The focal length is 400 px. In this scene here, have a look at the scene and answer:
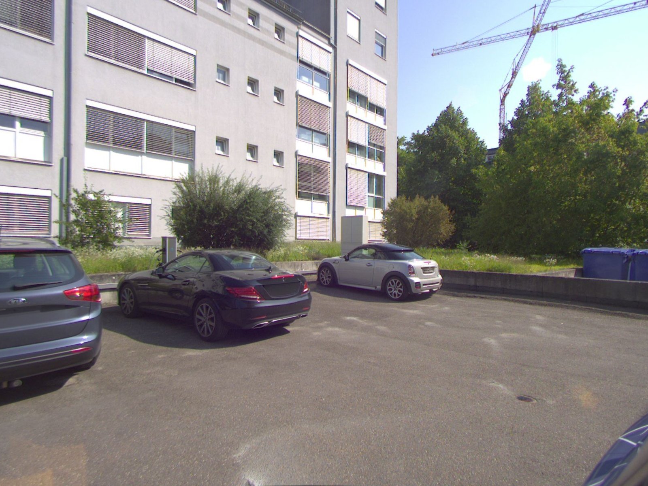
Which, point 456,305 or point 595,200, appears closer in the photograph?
point 456,305

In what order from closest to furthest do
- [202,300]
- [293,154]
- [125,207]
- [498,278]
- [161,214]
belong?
[202,300], [498,278], [125,207], [161,214], [293,154]

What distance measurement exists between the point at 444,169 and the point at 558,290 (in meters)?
31.2

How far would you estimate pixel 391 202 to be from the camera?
76.5 feet

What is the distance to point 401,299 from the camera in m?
10.1

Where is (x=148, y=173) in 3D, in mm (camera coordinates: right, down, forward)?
(-6702, -2533, 15055)

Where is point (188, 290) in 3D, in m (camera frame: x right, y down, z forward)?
(-2.11, 0.70, 6.18)

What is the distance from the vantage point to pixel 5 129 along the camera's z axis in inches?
460

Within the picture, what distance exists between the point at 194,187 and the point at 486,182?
46.6 ft

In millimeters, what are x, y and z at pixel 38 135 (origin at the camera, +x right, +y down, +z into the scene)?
(-9018, -3264, 12339)

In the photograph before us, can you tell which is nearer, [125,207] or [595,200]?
[125,207]

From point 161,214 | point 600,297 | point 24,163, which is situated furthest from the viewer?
point 161,214

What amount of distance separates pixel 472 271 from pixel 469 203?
2523 cm

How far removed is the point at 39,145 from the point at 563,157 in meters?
19.6

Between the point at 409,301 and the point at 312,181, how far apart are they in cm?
1319

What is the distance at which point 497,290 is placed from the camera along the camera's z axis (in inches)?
426

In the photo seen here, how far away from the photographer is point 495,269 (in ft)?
36.3

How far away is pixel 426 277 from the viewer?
10.2 metres

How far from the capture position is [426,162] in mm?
36134

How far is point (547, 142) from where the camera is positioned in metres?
17.4

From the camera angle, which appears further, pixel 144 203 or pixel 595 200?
pixel 595 200

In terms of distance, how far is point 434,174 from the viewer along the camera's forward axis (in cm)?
3428

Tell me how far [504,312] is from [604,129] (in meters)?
13.4
